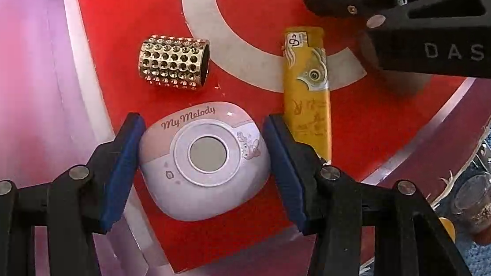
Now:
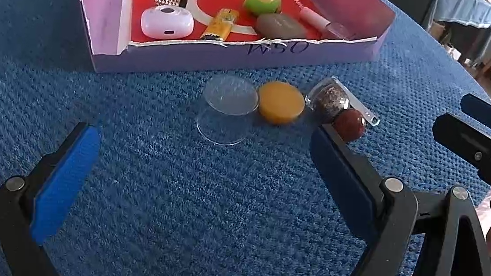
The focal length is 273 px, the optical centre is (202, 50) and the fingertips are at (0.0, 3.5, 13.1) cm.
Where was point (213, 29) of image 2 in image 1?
[302, 129]
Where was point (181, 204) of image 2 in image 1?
out of view
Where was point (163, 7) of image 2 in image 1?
[183, 121]
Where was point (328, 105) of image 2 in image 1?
[473, 219]
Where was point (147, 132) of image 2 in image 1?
out of view
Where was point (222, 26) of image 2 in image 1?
[317, 109]
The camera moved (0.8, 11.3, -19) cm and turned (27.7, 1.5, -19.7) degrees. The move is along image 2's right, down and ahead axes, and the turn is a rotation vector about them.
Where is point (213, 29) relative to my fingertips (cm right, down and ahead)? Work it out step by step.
Match in image 1: (302, 129)
Lens distortion: large, but it has little effect on this depth
Corrected for the turn = (302, 129) rotated by (-27.7, -1.5, 19.7) degrees = (257, 353)
Shift in y = 353 − 29 = 324 px
Pixels from centre = 353 − 50 = 303 px
Depth = (focal length × move down − pixels from centre × move ahead) ÷ shift = (273 × 11.3 − 303 × (-19)) ÷ 324 = (3084.9 − (-5757)) ÷ 324 = 8841.9 ÷ 324 = 27.3 cm
Right of the camera = (x − centre x) × depth ÷ focal length = (213 − 202) × 27.3 ÷ 273 = 1.1 cm
Down from the camera = (y − centre y) × depth ÷ focal length = (29 − 50) × 27.3 ÷ 273 = -2.1 cm
Offset = (right, down, depth) − fingertips = (1.1, -2.1, 27.3) − (0.0, 3.5, 13.1) = (1.1, -5.6, 14.2) cm
Between the fingers? no
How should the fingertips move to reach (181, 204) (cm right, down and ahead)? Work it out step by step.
Match in image 1: out of view, so can't triangulate
Depth by eye ≈ 14.0 cm
Right of the camera ≈ -1.2 cm
Down from the camera ≈ 9.0 cm
Offset = (right, down, depth) − fingertips = (-1.2, 9.0, 14.0) − (0.0, 3.5, 13.1) = (-1.2, 5.5, 0.9) cm
Between the fingers? no
